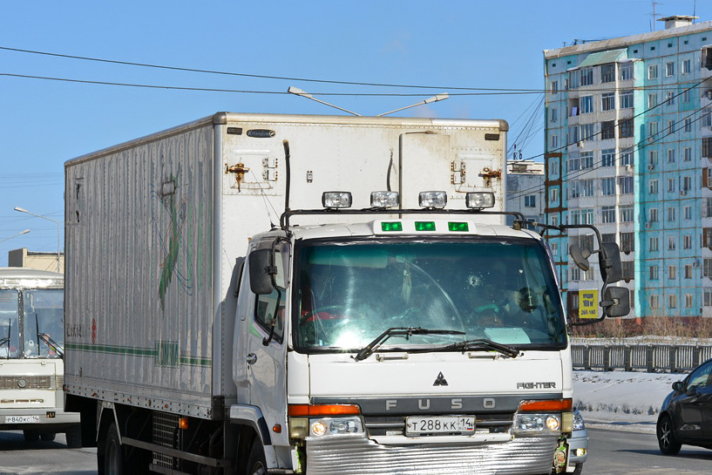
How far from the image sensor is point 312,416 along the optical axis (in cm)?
944

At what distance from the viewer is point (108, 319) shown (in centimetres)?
1400

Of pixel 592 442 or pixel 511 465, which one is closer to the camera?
pixel 511 465

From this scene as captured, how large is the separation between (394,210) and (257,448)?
6.61 ft

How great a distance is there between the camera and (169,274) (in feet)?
39.7

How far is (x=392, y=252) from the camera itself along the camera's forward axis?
996 centimetres

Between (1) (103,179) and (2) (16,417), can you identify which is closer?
(1) (103,179)

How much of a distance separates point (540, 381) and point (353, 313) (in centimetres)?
135

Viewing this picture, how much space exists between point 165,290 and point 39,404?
1218cm

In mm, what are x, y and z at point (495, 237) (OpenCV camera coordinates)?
(977, 0, 10153)

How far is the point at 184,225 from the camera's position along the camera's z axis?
462 inches

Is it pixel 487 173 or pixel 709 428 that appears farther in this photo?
pixel 709 428

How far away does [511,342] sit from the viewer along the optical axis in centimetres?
982

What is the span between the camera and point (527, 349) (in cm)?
981

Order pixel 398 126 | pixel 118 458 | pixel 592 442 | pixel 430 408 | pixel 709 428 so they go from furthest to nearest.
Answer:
pixel 592 442
pixel 709 428
pixel 118 458
pixel 398 126
pixel 430 408

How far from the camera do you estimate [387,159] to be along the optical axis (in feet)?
37.5

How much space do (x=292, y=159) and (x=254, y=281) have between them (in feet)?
5.45

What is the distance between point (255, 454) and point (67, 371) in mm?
5921

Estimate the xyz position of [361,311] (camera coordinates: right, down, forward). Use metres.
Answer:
(0.04, 0.50, 9.71)

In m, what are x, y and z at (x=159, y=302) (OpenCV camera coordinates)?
(-1.67, 0.56, 12.35)

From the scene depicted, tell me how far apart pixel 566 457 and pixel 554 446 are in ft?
0.75

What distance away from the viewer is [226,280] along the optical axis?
10979 millimetres

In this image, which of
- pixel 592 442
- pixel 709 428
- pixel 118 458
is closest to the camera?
pixel 118 458
